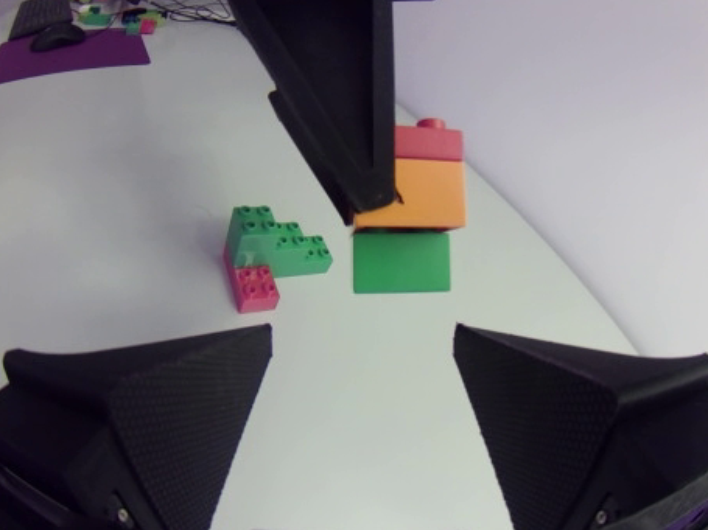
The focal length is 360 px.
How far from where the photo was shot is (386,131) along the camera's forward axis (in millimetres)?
83

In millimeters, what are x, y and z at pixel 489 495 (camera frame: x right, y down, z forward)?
(113, 201, 242)

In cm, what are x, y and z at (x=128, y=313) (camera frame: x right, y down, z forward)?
(-17.1, 3.9, 22.8)

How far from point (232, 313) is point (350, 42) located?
9.20 inches

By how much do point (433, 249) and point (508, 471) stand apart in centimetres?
6.9

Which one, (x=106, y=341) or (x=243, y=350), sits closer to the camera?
(x=243, y=350)

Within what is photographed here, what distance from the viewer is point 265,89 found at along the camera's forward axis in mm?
554

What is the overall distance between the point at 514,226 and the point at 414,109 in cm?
37.0

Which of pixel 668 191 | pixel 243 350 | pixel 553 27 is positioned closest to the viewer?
pixel 243 350

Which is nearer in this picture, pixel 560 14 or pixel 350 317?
pixel 350 317

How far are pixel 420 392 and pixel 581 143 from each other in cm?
53.4

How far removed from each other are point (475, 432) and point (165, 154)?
0.431m

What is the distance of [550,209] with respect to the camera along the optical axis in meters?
0.608

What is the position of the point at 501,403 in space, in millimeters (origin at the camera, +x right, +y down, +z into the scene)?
(39, 37, 83)

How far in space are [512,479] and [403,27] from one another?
0.885 metres

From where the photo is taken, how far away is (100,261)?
23.9 cm

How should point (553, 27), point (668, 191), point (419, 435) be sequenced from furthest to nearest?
1. point (553, 27)
2. point (668, 191)
3. point (419, 435)

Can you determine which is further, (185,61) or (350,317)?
(185,61)

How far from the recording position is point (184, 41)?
1.918ft

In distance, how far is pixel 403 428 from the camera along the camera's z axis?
263 millimetres

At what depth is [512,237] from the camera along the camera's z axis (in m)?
0.565

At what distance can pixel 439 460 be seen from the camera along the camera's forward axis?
252mm

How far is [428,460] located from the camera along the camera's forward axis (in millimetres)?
250
